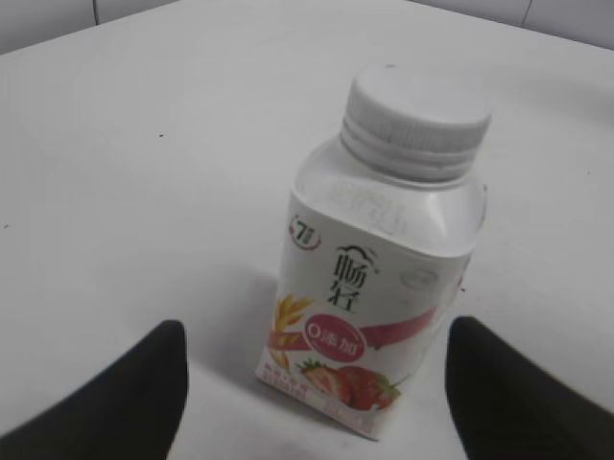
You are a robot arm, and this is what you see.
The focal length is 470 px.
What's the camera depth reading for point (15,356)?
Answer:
199mm
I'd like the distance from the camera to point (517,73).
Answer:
538mm
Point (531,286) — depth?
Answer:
267mm
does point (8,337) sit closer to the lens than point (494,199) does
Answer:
Yes
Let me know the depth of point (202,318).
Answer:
226mm
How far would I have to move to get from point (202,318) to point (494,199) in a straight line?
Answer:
213mm
